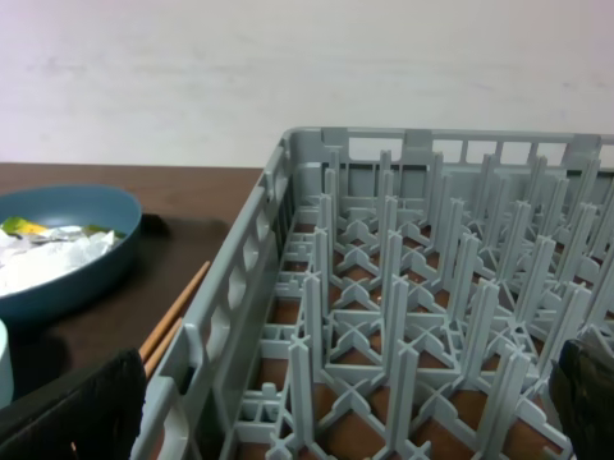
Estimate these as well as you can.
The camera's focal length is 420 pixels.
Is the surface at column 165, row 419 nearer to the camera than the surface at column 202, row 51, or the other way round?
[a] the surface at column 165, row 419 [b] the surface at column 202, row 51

a

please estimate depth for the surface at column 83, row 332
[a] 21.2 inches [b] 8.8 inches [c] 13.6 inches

c

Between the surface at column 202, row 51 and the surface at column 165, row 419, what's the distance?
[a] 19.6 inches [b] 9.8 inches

a

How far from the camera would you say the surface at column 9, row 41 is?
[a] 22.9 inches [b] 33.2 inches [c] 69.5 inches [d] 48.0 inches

a

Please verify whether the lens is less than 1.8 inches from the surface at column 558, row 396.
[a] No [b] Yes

a

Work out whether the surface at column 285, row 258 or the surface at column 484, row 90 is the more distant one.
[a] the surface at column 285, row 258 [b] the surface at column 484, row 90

b

